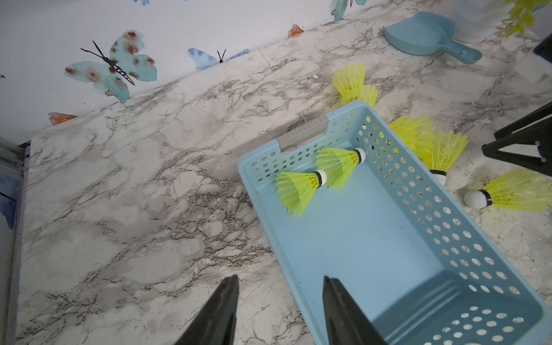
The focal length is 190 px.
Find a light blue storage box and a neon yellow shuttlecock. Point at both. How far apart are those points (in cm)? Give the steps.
Light blue storage box: at (386, 234), depth ~ 29.0 cm
Neon yellow shuttlecock: at (336, 161), depth ~ 29.3 cm
Gap in the image plane ~ 12.6 cm
Depth gap = 29.3 - 29.0 = 0.3 cm
Straight-line distance = sqrt(gap in the image plane**2 + depth gap**2) = sqrt(12.6**2 + 0.3**2) = 12.6 cm
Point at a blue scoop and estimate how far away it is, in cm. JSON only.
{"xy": [422, 35], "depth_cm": 45.7}
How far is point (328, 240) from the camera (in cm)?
28.9
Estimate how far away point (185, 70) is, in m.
0.436
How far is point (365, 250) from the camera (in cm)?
28.2
